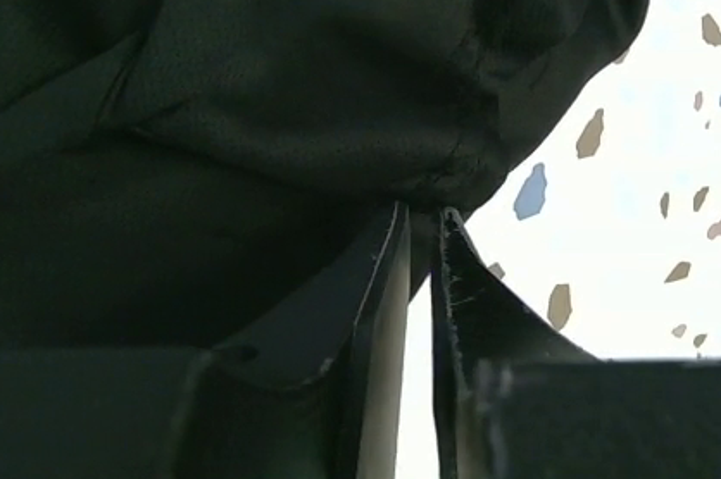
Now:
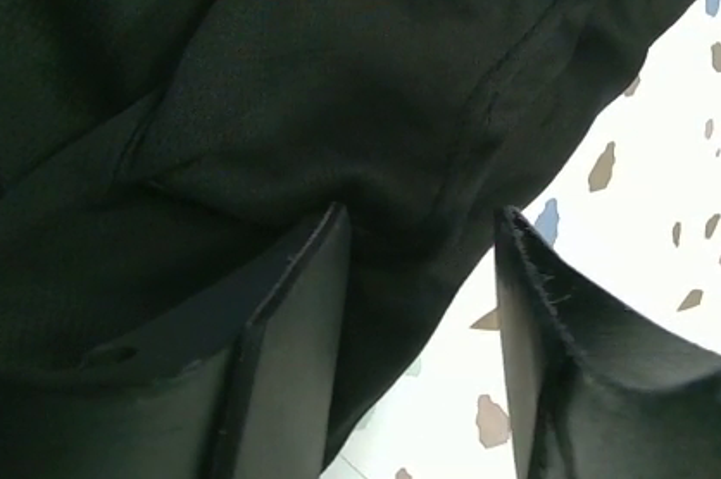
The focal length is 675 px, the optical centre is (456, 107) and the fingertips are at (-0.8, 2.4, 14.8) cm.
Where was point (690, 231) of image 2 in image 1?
[679, 203]
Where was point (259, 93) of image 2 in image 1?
[244, 38]
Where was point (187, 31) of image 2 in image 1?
out of view
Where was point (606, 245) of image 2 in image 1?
[593, 213]
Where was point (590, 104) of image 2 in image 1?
[581, 68]
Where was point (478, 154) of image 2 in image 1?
[471, 108]
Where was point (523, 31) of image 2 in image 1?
out of view
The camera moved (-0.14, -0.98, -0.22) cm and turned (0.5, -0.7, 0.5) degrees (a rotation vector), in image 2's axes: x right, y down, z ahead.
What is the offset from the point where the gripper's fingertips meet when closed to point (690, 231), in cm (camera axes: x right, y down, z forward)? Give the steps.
Match in image 1: (679, 203)
Lens distortion: small
With the camera's turn undone = (679, 203) rotated by (-0.5, 0.7, -0.5) degrees = (689, 207)
Disparity in y = 207 - 231 = -24 px
Pixels from centre = 207 - 107 = 100 px
Depth = (focal length * move down - pixels from centre * move ahead) / disparity = (675 * (-0.98) - 100 * (-0.22)) / (-24) = (-661.5 - (-22)) / (-24) = -639.5 / (-24) = 26.6 cm
Right of the camera = (x - centre x) * depth / focal length = (690 - 456) * 26.6 / 675 = 9.2 cm
Down from the camera = (y - centre y) * depth / focal length = (231 - 107) * 26.6 / 675 = 4.9 cm
Offset = (right, down, depth) - fingertips = (9.2, 4.9, 26.6) - (-0.8, 2.4, 14.8) = (10.0, 2.5, 11.8) cm
Between the fingers? no
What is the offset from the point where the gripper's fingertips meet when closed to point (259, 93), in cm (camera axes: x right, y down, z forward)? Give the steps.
Match in image 1: (244, 38)
Lens distortion: small
With the camera's turn undone = (244, 38) rotated by (-0.5, 0.7, -0.5) degrees = (253, 46)
Disparity in y = 46 - 93 = -47 px
Pixels from centre = 46 - 107 = -61 px
Depth = (focal length * move down - pixels from centre * move ahead) / disparity = (675 * (-0.98) - (-61) * (-0.22)) / (-47) = (-661.5 - 13.42) / (-47) = -674.92 / (-47) = 14.4 cm
Right of the camera = (x - centre x) * depth / focal length = (259 - 456) * 14.4 / 675 = -4.2 cm
Down from the camera = (y - centre y) * depth / focal length = (93 - 107) * 14.4 / 675 = -0.3 cm
Offset = (right, down, depth) - fingertips = (-4.2, -0.3, 14.4) - (-0.8, 2.4, 14.8) = (-3.4, -2.7, -0.4) cm
Between the fingers? no
